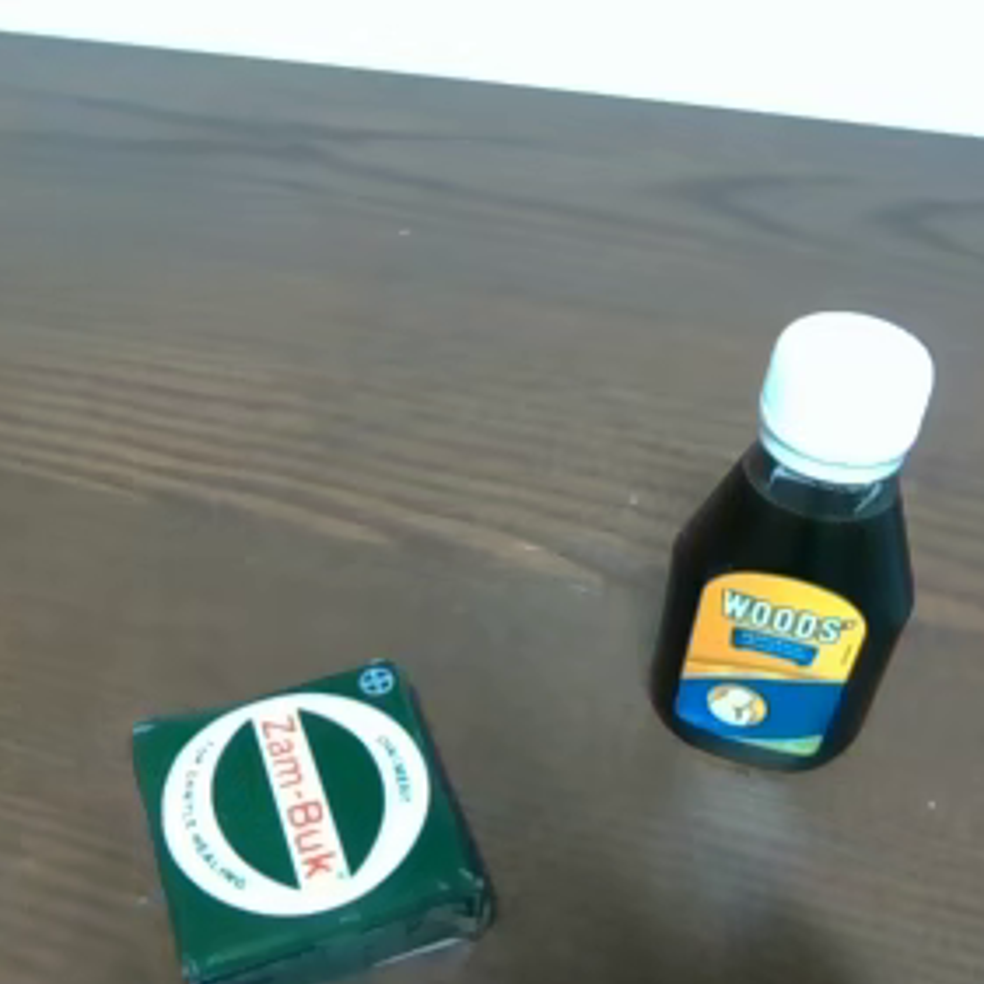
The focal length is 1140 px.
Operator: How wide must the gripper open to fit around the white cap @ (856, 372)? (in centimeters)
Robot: 2.9 centimeters.
